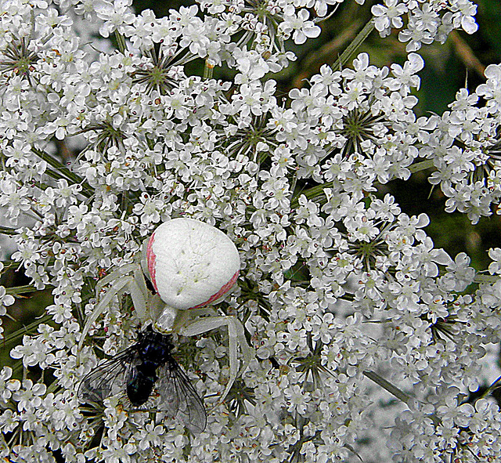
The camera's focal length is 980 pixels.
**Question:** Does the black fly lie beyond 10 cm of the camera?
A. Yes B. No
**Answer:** B

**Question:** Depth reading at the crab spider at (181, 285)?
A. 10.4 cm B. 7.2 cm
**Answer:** B

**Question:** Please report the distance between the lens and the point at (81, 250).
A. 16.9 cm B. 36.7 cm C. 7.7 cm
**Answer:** C

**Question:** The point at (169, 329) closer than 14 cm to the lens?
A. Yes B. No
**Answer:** A

